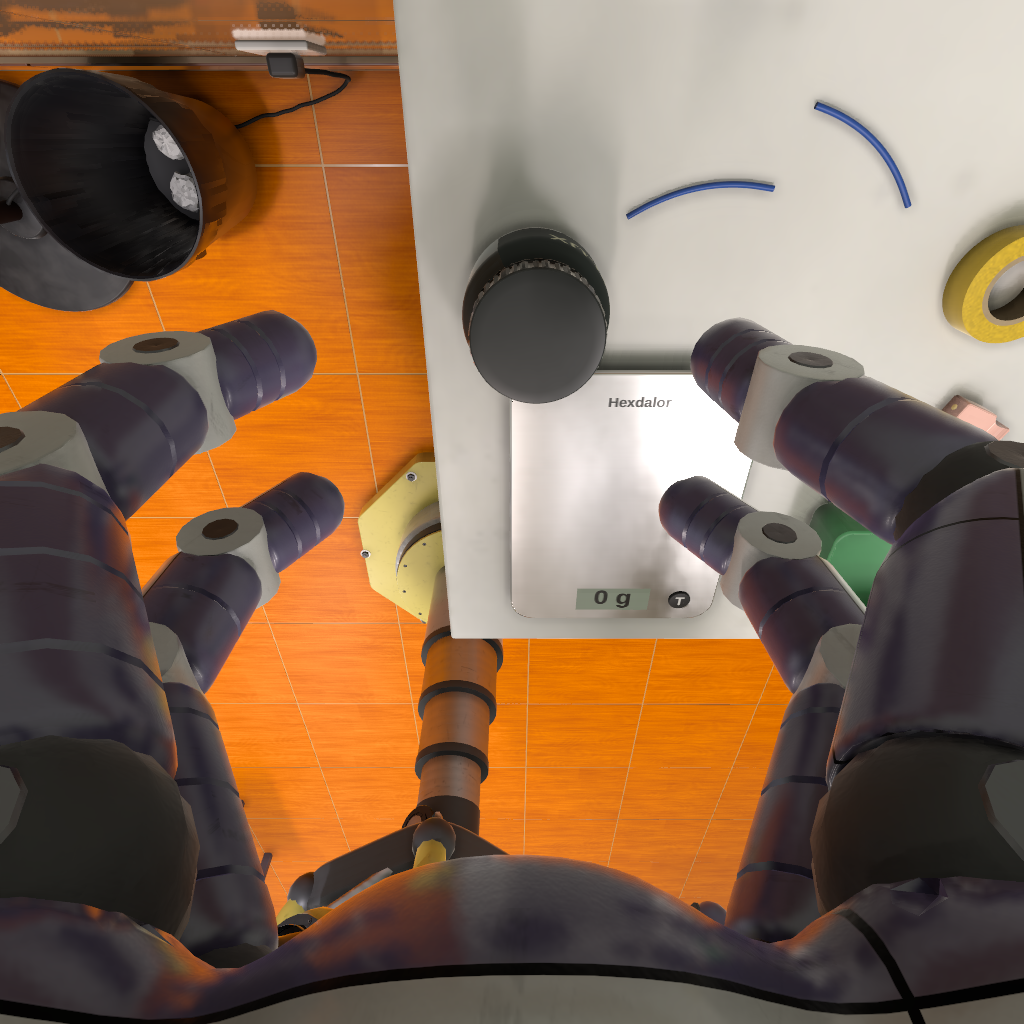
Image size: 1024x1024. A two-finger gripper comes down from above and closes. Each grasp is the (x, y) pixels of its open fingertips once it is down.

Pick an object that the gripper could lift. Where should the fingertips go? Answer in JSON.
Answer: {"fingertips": [[454, 323], [620, 301]]}

